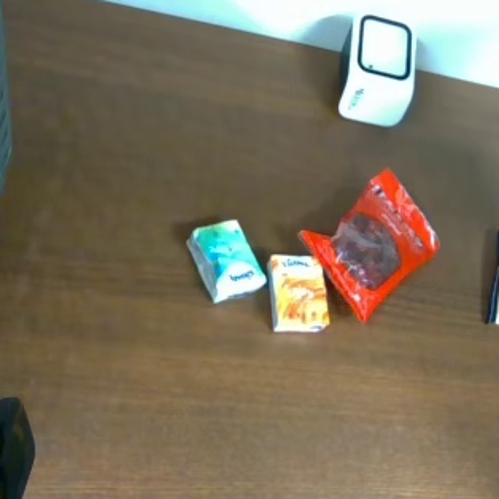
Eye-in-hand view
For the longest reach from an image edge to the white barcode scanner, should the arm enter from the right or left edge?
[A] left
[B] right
A
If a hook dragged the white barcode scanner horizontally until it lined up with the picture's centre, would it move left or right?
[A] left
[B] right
A
